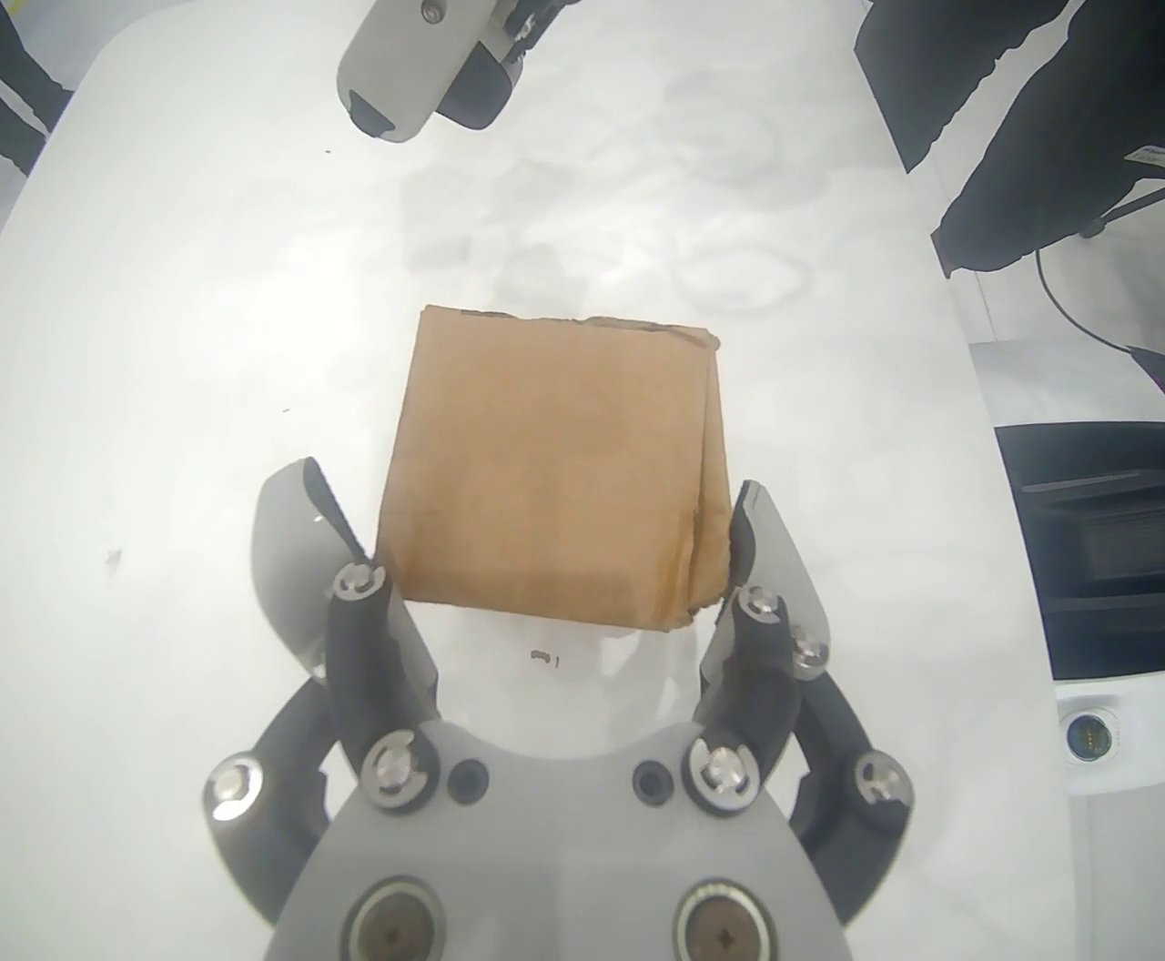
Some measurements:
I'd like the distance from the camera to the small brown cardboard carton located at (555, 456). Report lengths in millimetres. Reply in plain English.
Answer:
About 108 millimetres.
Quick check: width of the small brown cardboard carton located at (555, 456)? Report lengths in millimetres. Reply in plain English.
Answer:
About 85 millimetres.
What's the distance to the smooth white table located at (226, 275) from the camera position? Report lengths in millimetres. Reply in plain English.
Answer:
Maybe 234 millimetres.
